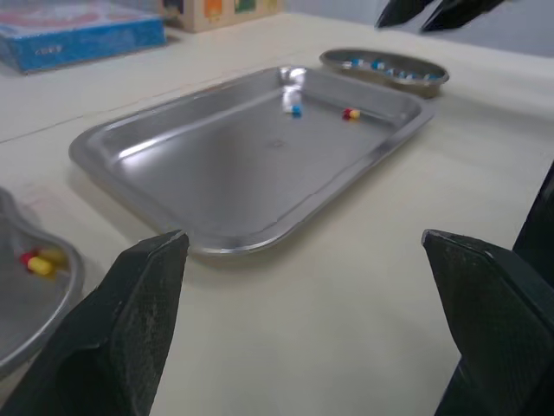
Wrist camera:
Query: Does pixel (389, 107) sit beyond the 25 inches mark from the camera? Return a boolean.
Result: false
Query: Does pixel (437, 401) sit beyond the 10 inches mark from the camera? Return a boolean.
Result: false
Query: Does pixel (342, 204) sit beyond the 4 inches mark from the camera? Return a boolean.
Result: true
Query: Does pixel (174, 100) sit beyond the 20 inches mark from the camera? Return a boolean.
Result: false
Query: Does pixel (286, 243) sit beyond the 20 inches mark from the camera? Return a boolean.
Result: false
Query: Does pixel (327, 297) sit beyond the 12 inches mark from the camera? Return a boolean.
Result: false
